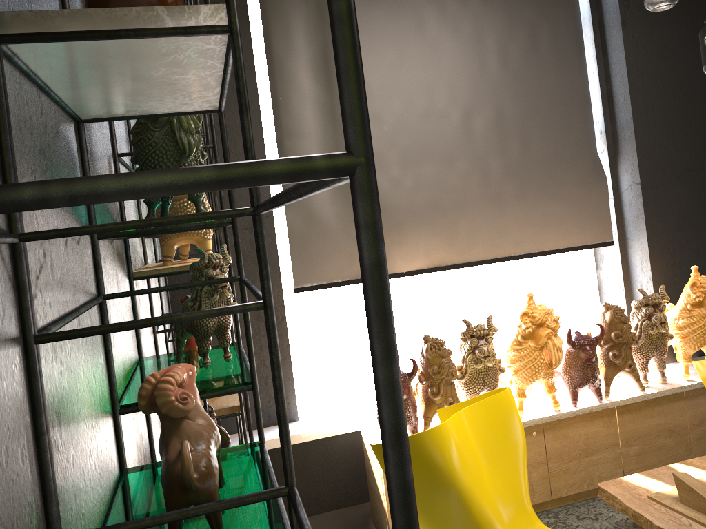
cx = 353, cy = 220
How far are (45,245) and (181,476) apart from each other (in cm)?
36

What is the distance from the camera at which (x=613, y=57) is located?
13.2 ft

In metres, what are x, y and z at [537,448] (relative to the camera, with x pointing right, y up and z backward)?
(0.98, -1.21, -3.25)

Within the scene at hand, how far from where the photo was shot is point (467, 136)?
3864 mm

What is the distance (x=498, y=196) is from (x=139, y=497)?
10.5 ft

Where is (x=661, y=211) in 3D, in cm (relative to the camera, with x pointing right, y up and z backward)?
(199, 6, -394)

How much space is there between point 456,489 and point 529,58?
2801mm

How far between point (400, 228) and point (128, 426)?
254 centimetres

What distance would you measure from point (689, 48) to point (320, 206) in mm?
2667

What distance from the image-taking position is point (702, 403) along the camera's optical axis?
3.51 meters

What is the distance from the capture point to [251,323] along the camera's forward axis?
11.5ft

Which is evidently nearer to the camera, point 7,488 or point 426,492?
point 7,488

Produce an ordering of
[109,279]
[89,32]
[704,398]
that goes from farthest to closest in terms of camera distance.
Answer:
[704,398], [109,279], [89,32]

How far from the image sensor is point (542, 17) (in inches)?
158

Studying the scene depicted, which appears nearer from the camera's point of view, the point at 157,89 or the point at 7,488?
the point at 7,488

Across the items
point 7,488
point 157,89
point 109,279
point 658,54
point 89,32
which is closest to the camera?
point 7,488

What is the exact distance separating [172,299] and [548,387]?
204 cm

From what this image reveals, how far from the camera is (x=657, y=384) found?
352cm

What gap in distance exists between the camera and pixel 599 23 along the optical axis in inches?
161

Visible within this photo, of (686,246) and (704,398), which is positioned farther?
(686,246)

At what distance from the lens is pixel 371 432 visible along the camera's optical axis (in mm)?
3296

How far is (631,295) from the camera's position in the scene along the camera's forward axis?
411 centimetres

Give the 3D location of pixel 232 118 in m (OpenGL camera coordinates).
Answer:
(-0.69, 0.58, -3.50)
